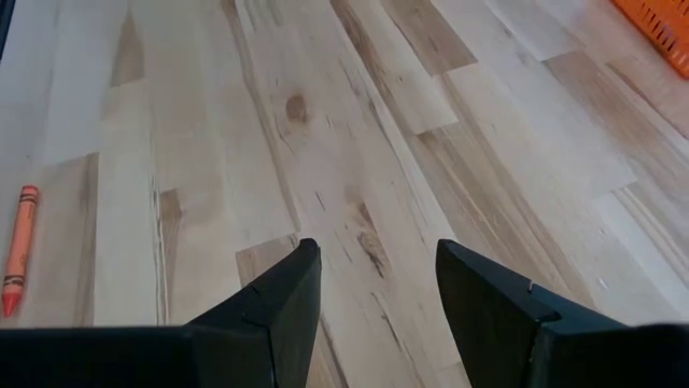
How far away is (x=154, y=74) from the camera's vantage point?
0.31 metres

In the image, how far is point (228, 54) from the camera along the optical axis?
0.31 meters

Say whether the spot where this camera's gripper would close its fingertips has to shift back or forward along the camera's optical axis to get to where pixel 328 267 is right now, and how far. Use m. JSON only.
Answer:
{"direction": "forward", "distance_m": 0.101}

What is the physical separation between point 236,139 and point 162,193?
0.212ft

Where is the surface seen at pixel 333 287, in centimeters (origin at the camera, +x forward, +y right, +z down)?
(20.4, -1.1, 5.5)

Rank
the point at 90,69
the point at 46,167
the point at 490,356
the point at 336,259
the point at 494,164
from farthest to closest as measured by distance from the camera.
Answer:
the point at 90,69 → the point at 46,167 → the point at 494,164 → the point at 336,259 → the point at 490,356

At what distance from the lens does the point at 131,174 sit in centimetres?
25.4

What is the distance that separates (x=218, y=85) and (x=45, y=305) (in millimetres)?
194

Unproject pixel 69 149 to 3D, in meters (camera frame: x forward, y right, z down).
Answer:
(0.270, -0.222, -0.035)

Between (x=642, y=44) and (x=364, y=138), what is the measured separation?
242 mm

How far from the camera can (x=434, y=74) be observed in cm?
28.1

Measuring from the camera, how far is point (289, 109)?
0.27 m

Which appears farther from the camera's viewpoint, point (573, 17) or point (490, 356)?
point (573, 17)

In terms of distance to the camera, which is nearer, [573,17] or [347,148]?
[347,148]

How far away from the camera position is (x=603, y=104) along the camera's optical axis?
0.26 m

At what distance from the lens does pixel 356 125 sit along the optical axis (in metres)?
0.26

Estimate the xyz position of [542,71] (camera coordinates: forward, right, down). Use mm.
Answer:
(275, 150, -97)

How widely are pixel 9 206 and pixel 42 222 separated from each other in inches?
1.34

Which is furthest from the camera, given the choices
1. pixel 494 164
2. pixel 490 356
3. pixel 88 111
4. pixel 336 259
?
pixel 88 111

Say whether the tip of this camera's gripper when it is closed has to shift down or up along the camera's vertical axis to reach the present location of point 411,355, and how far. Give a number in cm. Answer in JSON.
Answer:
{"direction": "down", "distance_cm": 6.7}

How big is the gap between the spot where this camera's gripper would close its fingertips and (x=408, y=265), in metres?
0.10

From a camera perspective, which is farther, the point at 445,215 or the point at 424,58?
the point at 424,58

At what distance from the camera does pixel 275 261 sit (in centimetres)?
21.4

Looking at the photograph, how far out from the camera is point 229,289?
20.7 cm

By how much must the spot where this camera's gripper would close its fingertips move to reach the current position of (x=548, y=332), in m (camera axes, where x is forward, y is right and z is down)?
(-0.052, 0.022, 0.004)

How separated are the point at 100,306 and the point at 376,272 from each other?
0.17 m

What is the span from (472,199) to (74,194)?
278mm
